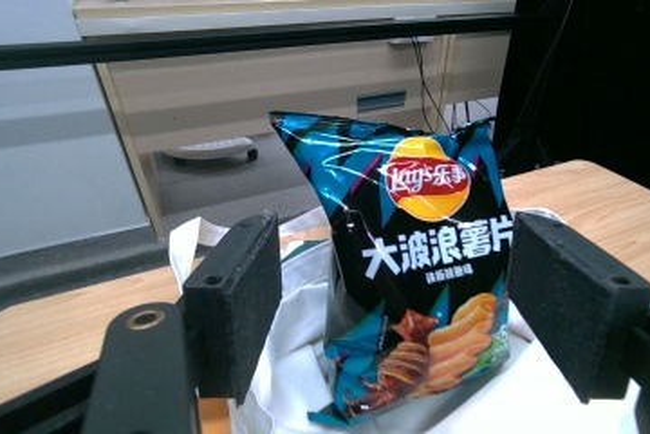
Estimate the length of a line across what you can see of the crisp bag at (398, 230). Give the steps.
Physical size: about 17.5 cm
Endpoints: (385, 123), (420, 396)
Size in the image = sqrt((420 - 385)^2 + (396 - 123)^2) = 275 px
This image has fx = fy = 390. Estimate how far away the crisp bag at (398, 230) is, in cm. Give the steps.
Depth = focal length * physical size / size in the image = 390 * 17.5 / 275 = 24.8 cm
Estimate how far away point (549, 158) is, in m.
1.479
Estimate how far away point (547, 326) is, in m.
0.086
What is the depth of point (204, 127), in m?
1.272
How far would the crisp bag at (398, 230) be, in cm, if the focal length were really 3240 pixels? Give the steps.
Depth = focal length * physical size / size in the image = 3240 * 17.5 / 275 = 206.2 cm
